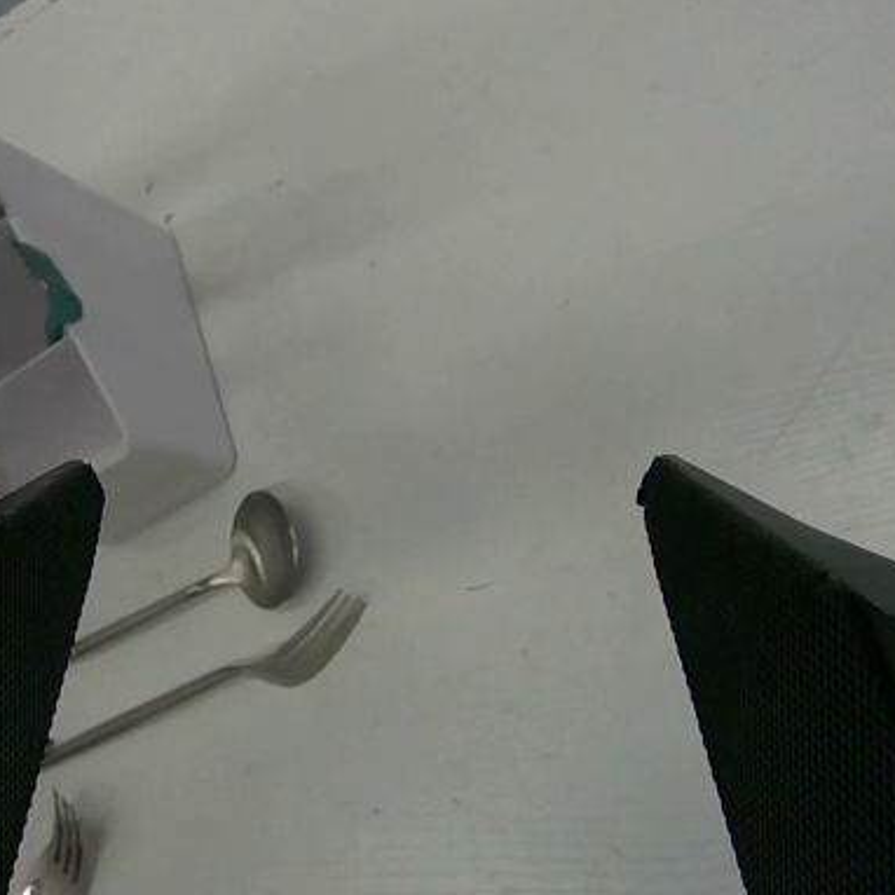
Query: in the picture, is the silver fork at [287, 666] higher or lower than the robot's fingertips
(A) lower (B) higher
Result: A
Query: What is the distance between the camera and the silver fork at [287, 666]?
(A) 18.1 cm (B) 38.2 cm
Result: B
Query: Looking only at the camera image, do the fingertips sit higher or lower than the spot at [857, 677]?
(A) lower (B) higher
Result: B
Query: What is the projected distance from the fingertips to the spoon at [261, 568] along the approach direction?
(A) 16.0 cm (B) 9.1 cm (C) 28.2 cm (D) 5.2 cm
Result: B
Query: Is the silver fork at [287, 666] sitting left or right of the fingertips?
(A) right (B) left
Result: B
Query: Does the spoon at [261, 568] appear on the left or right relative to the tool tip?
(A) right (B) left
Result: B
